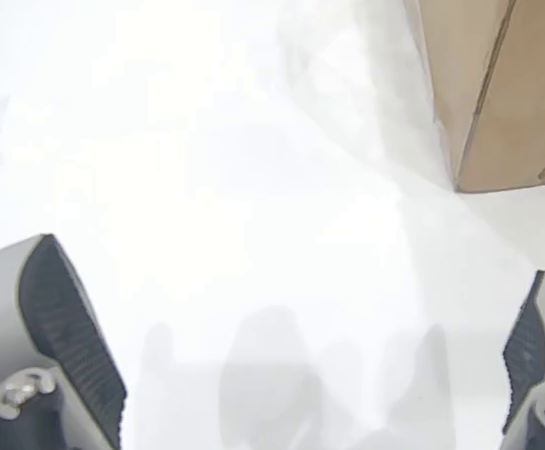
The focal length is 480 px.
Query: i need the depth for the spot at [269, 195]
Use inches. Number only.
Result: 9.2
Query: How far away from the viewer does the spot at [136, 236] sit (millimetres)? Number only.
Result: 234
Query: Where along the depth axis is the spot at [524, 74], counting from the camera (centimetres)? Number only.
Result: 15.1
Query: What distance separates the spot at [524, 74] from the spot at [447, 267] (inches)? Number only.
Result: 3.3
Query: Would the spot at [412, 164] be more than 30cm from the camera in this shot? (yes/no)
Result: no
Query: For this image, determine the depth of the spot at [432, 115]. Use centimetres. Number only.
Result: 24.0
